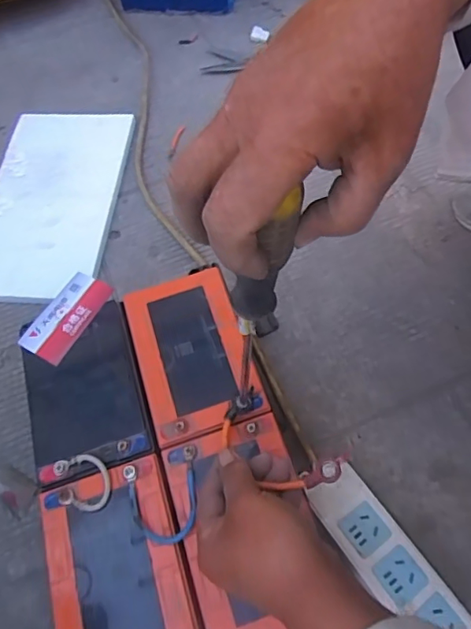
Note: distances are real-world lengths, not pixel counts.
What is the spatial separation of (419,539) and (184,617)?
234 millimetres

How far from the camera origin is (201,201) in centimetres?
22.1

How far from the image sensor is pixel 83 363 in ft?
1.574

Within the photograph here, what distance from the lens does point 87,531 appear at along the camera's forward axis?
418mm

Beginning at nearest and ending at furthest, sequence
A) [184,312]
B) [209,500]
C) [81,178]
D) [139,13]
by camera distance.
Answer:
[209,500], [184,312], [81,178], [139,13]

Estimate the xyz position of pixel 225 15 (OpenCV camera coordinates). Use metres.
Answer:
(-0.017, -0.528, 0.859)

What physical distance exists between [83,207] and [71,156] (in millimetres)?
90

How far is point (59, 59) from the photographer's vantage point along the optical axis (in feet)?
2.743

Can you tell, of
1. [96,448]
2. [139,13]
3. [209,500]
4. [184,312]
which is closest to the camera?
[209,500]

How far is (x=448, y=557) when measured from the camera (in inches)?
19.14

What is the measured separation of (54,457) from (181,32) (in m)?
0.738

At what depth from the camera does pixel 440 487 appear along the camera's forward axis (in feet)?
1.694

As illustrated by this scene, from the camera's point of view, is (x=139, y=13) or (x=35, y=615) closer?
(x=35, y=615)

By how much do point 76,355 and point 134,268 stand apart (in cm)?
19.0

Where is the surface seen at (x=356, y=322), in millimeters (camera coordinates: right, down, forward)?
(139, 8, 589)

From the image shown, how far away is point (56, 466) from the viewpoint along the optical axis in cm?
43.7

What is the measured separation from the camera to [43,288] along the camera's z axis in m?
0.625

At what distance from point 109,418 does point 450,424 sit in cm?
34.7

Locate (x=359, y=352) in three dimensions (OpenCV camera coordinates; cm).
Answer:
(13.9, 4.1, 57.6)

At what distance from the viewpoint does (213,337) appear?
0.479 m

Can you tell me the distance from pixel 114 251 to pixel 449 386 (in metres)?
0.434

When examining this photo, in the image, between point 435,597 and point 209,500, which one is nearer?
point 209,500
